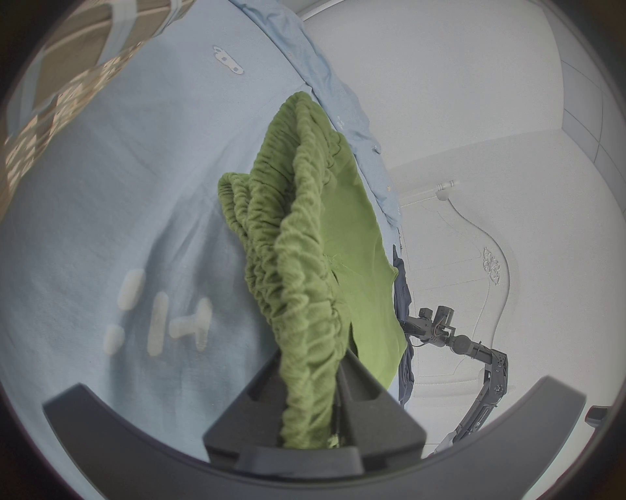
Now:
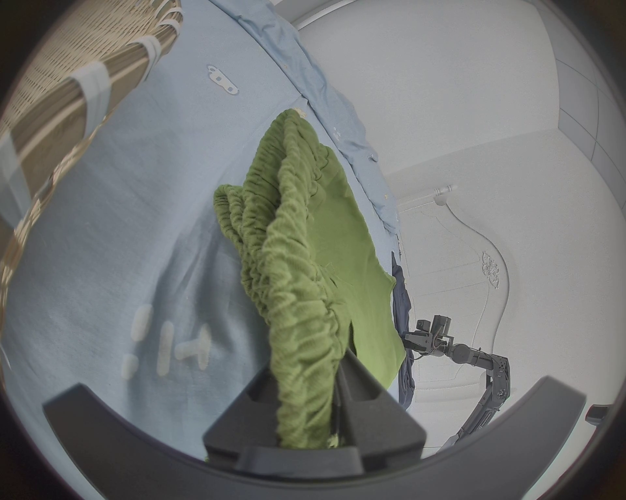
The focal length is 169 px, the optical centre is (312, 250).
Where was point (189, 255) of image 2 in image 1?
[190, 221]
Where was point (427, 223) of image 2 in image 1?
[429, 217]
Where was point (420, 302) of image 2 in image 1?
[420, 296]
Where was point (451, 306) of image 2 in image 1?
[451, 301]
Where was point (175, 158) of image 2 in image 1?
[181, 124]
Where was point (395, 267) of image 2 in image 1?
[397, 259]
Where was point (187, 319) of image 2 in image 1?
[184, 291]
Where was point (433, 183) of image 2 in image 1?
[435, 178]
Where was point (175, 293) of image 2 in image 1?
[172, 261]
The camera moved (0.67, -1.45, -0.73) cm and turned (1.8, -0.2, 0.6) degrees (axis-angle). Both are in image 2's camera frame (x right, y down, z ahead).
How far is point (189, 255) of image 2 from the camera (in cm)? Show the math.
Same point in image 1: (190, 221)
Lens distortion: too large to triangulate
Depth ≈ 8.2 cm
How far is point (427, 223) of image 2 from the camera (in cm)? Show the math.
Same point in image 1: (429, 217)
Lens distortion: too large to triangulate
Depth ≈ 106.9 cm
